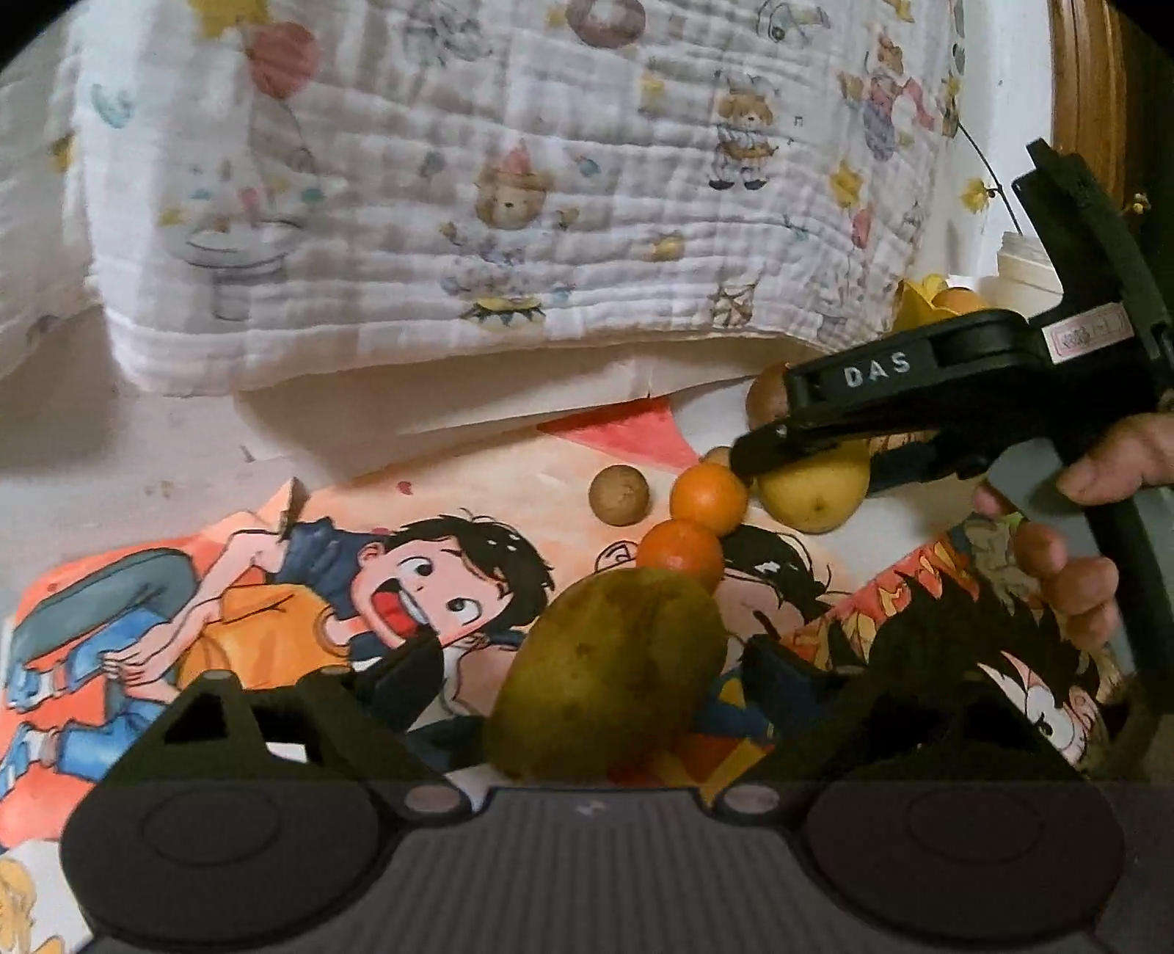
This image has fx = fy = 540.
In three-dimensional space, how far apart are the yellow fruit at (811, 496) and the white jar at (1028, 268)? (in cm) Around 24.2 cm
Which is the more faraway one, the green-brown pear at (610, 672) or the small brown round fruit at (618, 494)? The small brown round fruit
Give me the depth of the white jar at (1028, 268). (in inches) Around 9.5 in
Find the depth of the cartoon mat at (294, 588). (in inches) Around 7.7 in
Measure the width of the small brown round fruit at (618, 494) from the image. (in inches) Around 1.1 in
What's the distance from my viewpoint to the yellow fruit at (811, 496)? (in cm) Around 22.3 cm
